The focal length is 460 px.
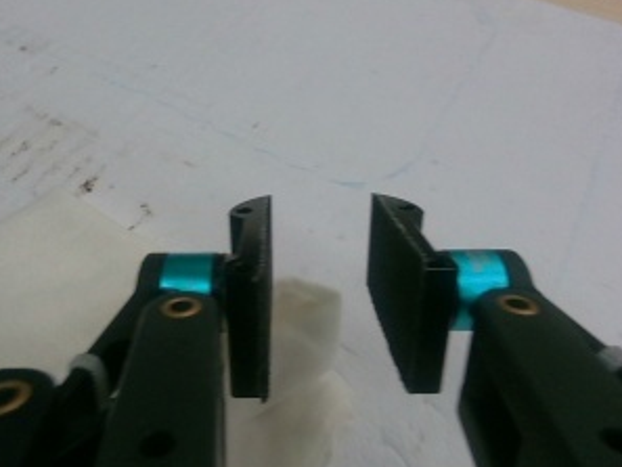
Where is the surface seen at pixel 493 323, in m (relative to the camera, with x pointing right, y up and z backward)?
(0.028, -0.014, -0.072)

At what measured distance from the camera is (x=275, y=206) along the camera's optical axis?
195mm

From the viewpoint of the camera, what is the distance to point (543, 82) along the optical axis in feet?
0.823

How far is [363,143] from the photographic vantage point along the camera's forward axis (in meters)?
0.219

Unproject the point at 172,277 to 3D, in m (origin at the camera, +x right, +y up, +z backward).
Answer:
(-0.025, -0.008, -0.079)

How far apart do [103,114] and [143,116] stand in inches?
0.83

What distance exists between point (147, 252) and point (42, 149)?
0.085m

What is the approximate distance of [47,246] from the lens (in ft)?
0.579

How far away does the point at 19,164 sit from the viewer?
20.3 cm

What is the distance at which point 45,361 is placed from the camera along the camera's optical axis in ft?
0.493

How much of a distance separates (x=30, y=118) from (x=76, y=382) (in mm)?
210

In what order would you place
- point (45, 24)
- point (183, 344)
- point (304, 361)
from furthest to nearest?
point (45, 24)
point (304, 361)
point (183, 344)

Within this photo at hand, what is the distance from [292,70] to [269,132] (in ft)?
0.168

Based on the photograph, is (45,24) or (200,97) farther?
(45,24)

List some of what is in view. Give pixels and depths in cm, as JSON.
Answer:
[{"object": "stained mat", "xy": [13, 285], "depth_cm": 16.6}]

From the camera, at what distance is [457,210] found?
0.199 m

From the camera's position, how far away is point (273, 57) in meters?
0.256

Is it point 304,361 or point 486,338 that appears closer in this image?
point 486,338
